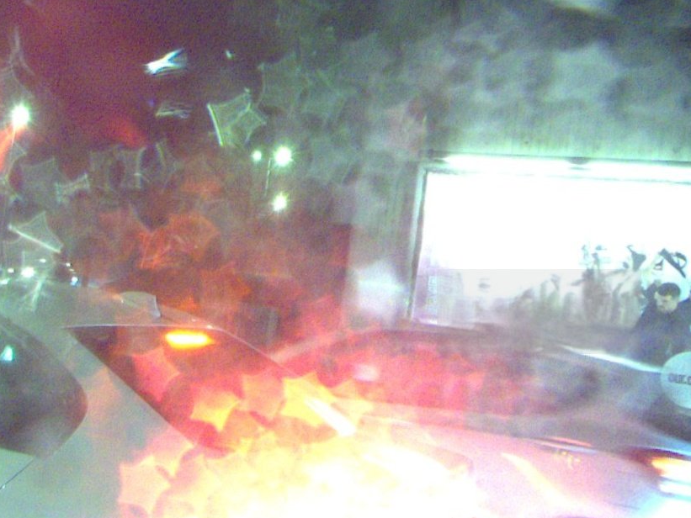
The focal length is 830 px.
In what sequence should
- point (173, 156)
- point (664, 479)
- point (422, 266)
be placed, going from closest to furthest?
1. point (664, 479)
2. point (422, 266)
3. point (173, 156)

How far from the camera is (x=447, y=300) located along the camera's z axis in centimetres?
1111

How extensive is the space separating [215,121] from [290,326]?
2623 cm

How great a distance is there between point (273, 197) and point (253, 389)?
34.1m

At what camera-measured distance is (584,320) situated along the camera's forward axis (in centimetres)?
1063

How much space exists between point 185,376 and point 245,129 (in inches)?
1365

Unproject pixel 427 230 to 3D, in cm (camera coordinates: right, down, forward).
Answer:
(100, -34, 1122)

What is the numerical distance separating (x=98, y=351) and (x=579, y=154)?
9.29 metres

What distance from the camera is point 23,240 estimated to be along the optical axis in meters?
65.3

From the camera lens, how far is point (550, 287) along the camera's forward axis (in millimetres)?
10789

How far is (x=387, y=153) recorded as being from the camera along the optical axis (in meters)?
11.6

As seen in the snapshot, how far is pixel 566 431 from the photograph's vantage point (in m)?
4.80

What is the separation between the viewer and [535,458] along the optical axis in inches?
188

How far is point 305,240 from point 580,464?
40.9ft

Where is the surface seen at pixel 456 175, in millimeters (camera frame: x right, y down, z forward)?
(1345, -1023, 11162)

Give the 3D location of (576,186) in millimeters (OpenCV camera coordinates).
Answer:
(2664, -828, 10788)

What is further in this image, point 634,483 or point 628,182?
point 628,182

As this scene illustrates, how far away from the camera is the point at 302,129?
37.5m

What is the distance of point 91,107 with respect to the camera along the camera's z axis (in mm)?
28747

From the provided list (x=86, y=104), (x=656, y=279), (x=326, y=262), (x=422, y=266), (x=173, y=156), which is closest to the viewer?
(x=656, y=279)

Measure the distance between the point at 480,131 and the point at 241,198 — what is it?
25924 mm

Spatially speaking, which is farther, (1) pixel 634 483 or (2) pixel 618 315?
(2) pixel 618 315

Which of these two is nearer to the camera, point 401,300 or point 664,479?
point 664,479
